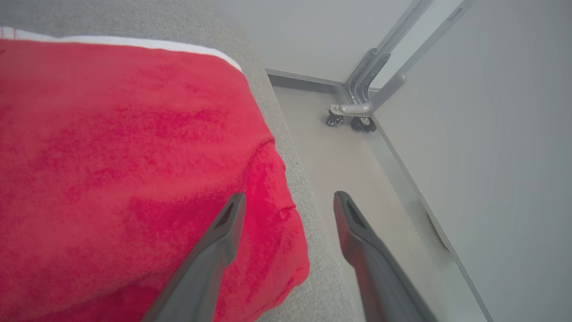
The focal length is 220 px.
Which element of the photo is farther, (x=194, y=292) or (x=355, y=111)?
(x=355, y=111)

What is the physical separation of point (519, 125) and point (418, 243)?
1.342ft

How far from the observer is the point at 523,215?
44.2 cm

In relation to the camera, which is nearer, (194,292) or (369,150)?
(194,292)

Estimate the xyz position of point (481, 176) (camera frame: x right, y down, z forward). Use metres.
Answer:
(0.468, -0.005, 0.514)

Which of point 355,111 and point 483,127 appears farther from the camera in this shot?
point 355,111

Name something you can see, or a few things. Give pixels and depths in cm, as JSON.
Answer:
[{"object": "floor", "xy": [357, 179], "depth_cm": 72.4}]

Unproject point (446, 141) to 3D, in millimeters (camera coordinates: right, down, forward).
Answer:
(434, -100, 589)

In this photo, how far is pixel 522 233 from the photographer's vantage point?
44.4cm

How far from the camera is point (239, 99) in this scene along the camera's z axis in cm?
14.7

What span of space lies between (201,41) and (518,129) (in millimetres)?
629

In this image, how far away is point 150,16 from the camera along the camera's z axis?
0.201 meters

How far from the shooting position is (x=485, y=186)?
1.656 ft

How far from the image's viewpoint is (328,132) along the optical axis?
776 millimetres

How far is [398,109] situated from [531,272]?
53.2cm

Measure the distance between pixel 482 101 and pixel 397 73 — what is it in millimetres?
273

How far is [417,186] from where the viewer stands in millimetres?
666

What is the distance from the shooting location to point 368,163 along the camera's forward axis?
30.90 inches
